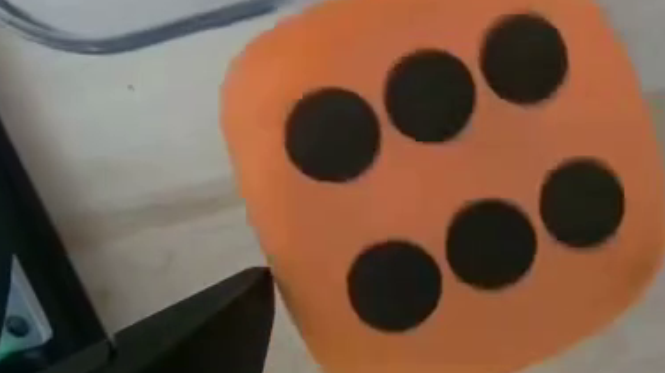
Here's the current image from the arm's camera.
[request] checking depth order, the surface at 563,68 or the surface at 20,365 nearer the camera?
Options: the surface at 563,68 | the surface at 20,365
[reply] the surface at 563,68
[request] Which is the more faraway one, the surface at 598,342 or the surface at 506,250?
Options: the surface at 506,250 | the surface at 598,342
[reply] the surface at 598,342
[request] Estimate the distance from the camera to the surface at 412,250.
Options: 10 cm | 15 cm
[reply] 10 cm
[request] From the camera, how far is the surface at 612,220?
Options: 10 cm | 6 cm | 18 cm | 3 cm
[reply] 10 cm
[request] Would you say the surface at 257,357 lies more than 6.8 cm from where the camera is?
Options: Yes | No
[reply] Yes
[request] Kindly provide the distance between the surface at 412,250 and the surface at 257,357.
Options: 2 cm | 3 cm
[reply] 3 cm
[request] From the surface at 598,342, how far is the surface at 506,250?
Options: 12 cm | 3 cm | 6 cm | 27 cm
[reply] 12 cm
